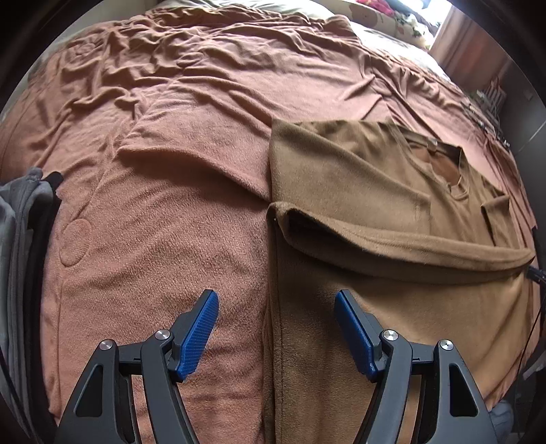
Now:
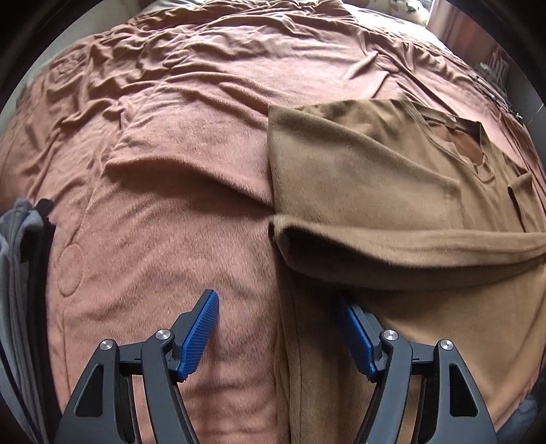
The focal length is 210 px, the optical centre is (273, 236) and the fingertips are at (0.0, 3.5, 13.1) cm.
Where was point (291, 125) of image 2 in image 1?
[290, 138]
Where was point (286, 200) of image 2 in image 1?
[282, 195]
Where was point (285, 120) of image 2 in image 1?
[285, 133]
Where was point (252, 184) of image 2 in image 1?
[254, 182]
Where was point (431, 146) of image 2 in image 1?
[409, 165]
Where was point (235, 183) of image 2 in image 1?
[240, 179]
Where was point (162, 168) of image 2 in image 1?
[176, 160]
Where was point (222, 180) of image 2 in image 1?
[229, 175]
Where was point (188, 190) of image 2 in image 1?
[198, 181]
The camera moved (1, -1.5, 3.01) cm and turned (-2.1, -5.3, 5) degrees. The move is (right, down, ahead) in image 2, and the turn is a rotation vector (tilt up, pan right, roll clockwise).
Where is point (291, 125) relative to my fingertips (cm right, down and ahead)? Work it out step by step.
Match in image 1: (290, 138)
Lens distortion: too large to triangulate
Depth ≈ 14.4 cm
Right of the camera ≈ 1.3 cm
Down from the camera ≈ -8.5 cm
Offset = (right, down, depth) − fingertips = (1.3, -8.5, 14.4) − (0.0, 3.5, 13.1) = (1.3, -12.0, 1.3) cm
Would closing now pinch that exact spot? no
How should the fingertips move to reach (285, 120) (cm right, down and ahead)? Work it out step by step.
Match in image 1: (285, 133)
Lens distortion: too large to triangulate
Depth ≈ 14.4 cm
Right of the camera ≈ 0.9 cm
Down from the camera ≈ -8.9 cm
Offset = (right, down, depth) − fingertips = (0.9, -8.9, 14.4) − (0.0, 3.5, 13.1) = (0.9, -12.4, 1.3) cm
Would closing now pinch that exact spot? no
